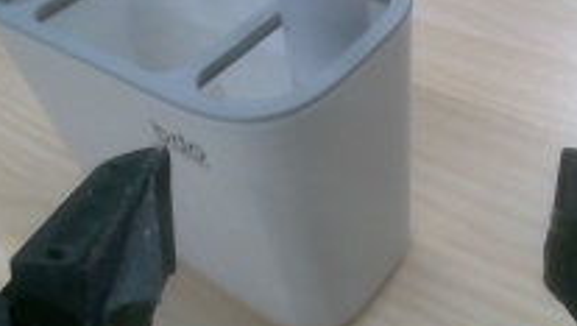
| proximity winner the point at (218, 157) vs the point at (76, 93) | the point at (218, 157) |
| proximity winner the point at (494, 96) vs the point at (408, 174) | the point at (408, 174) |
